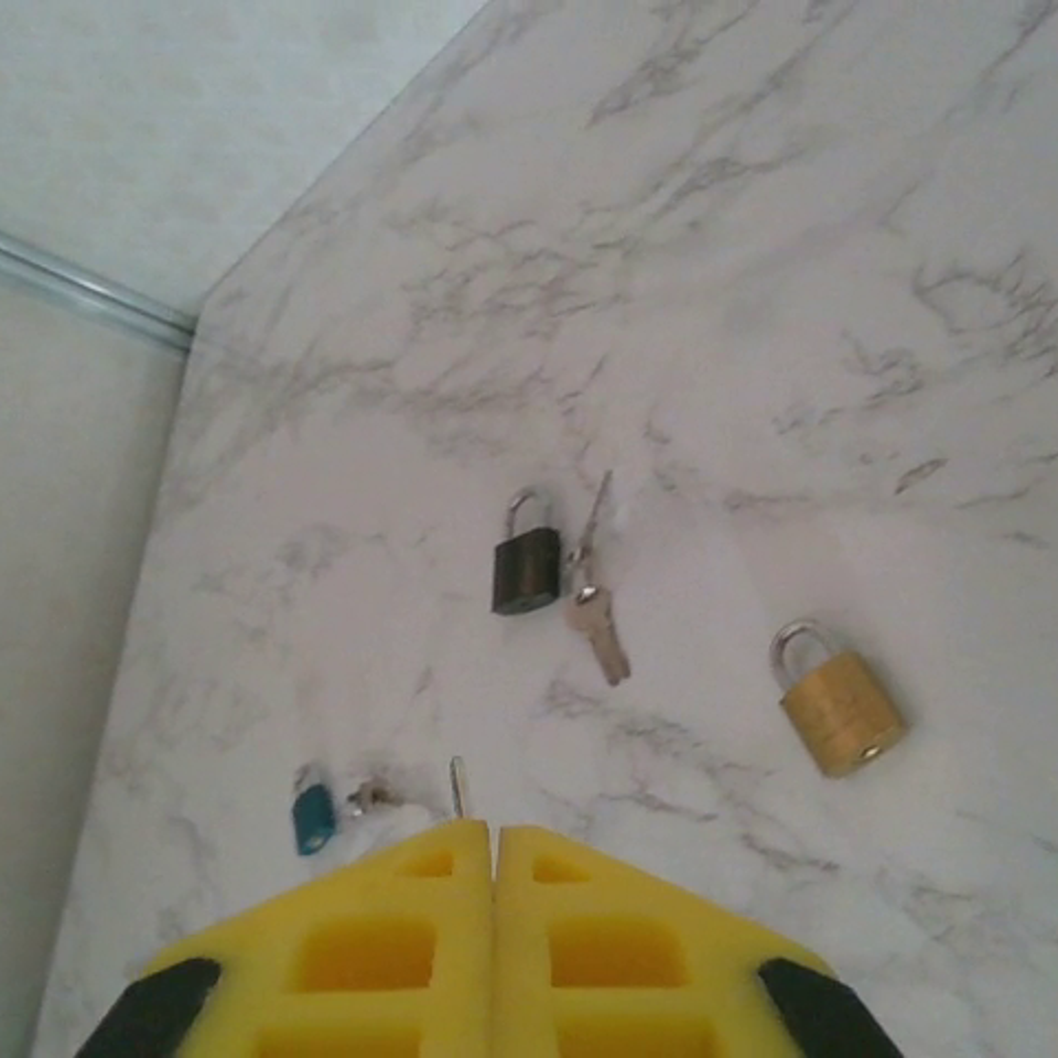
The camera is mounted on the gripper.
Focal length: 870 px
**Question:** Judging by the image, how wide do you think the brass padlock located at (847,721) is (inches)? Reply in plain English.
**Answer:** Close to 0.9 inches.

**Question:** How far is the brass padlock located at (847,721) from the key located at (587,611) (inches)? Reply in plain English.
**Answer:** roughly 4.5 inches

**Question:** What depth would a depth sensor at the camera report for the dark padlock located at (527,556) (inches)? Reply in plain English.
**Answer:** It's about 13.1 inches away.

